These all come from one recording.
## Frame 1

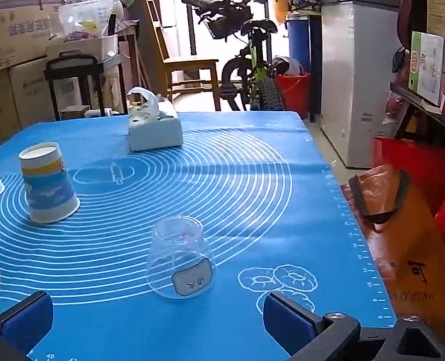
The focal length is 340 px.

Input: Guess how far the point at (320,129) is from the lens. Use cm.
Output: 210.6cm.
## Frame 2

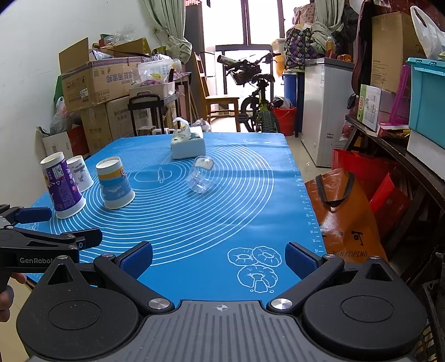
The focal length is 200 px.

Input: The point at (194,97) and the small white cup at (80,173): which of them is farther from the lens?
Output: The point at (194,97).
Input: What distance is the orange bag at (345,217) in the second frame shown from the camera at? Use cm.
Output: 58.6cm.
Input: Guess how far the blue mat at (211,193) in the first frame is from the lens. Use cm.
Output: 44.2cm.
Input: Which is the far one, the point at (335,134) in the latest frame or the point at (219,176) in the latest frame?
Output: The point at (335,134) in the latest frame.
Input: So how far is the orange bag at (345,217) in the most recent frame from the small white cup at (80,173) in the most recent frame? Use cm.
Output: 77.1cm.
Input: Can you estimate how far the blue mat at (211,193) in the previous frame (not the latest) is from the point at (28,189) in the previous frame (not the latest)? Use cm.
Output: 22.9cm.
